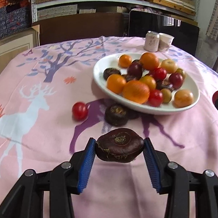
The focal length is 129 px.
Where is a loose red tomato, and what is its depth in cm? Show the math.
Pixel: (79, 110)
Endpoints: (80, 101), (80, 121)
Apparent size = 121 − 101 = 20 px
Real size ≈ 3.3 cm
Distance = focal length × real size / apparent size = 129 × 3.3 / 20 = 21.3 cm
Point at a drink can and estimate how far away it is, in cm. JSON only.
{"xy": [151, 41], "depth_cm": 49.4}
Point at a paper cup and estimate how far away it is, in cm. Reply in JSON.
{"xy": [166, 41], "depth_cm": 49.7}
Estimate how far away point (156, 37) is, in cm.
48.2
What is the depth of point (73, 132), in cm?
19.4
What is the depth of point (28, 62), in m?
0.381
